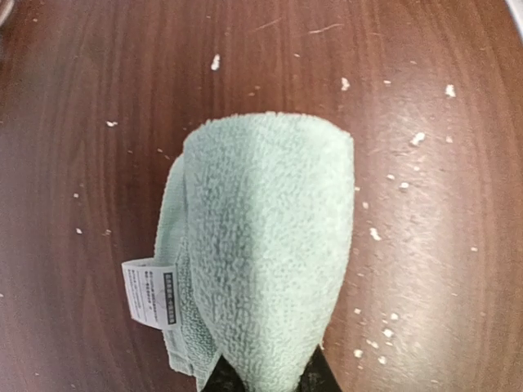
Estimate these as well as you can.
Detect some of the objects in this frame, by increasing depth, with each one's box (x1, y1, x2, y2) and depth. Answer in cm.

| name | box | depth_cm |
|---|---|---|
| white crumb | [445, 84, 456, 98] | 10.5 |
| white crumb | [410, 132, 426, 146] | 10.8 |
| white crumb | [341, 78, 351, 91] | 11.4 |
| white crumb | [211, 54, 221, 71] | 12.4 |

